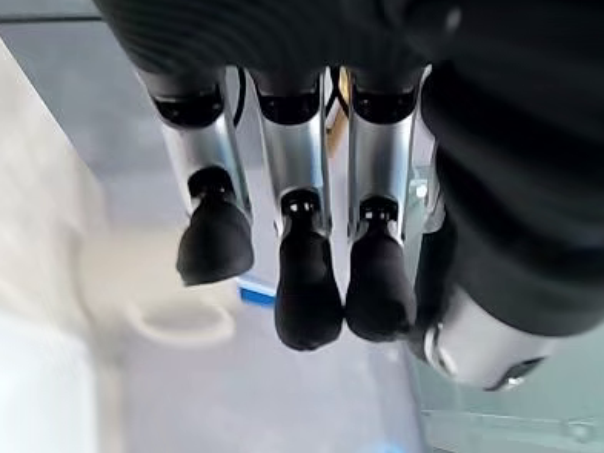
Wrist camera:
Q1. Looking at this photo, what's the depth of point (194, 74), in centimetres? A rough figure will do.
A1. It's about 11 centimetres away.

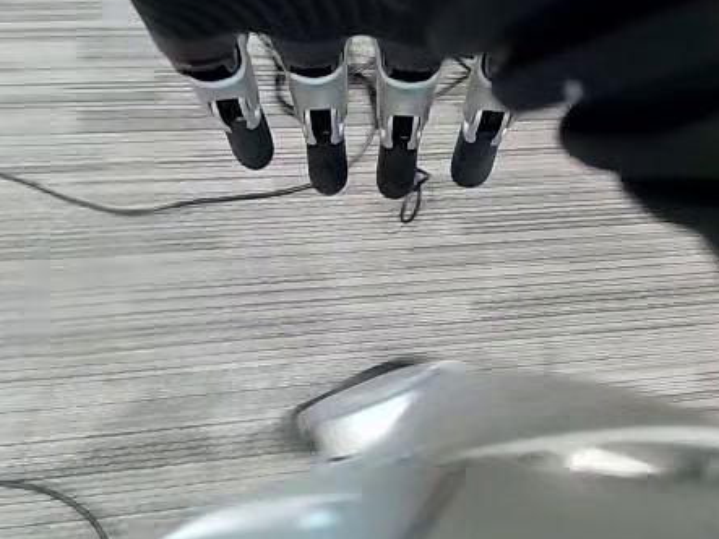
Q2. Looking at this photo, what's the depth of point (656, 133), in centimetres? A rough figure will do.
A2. It's about 7 centimetres away.

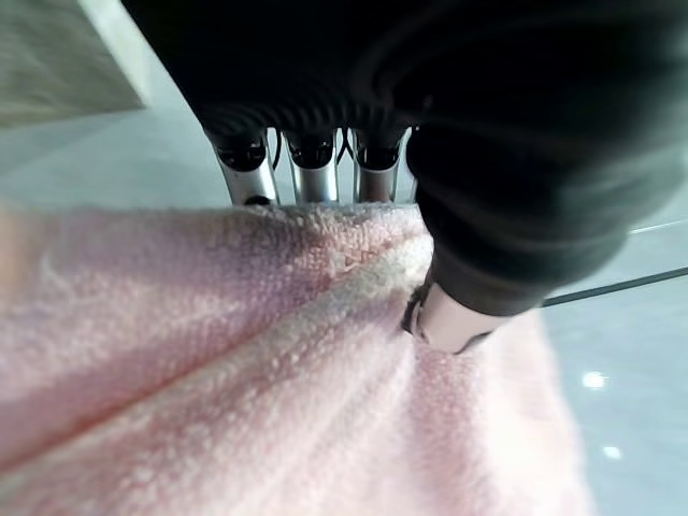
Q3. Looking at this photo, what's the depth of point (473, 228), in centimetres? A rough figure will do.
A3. It's about 6 centimetres away.

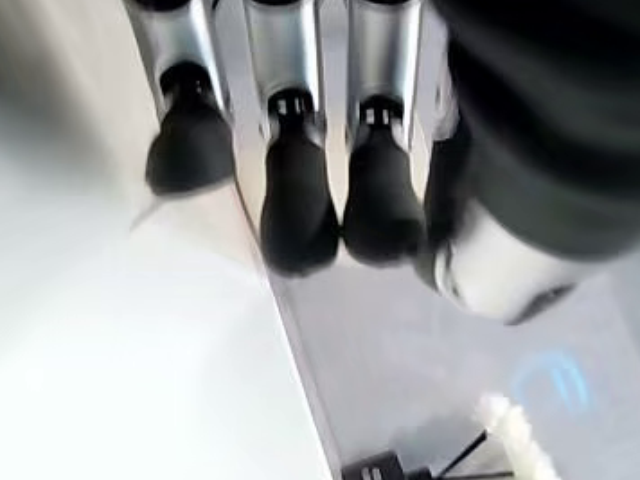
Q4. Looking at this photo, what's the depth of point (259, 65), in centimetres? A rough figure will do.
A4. It's about 14 centimetres away.

